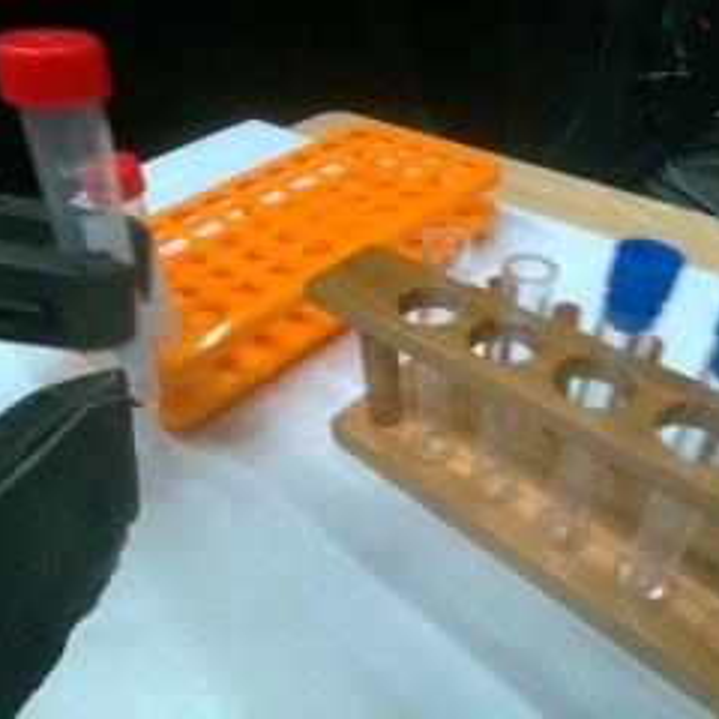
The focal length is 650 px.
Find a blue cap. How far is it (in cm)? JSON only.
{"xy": [648, 262], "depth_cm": 15.1}
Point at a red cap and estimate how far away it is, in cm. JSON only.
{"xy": [49, 61], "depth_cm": 12.7}
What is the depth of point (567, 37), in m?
1.400
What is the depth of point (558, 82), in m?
1.465
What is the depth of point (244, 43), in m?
1.314
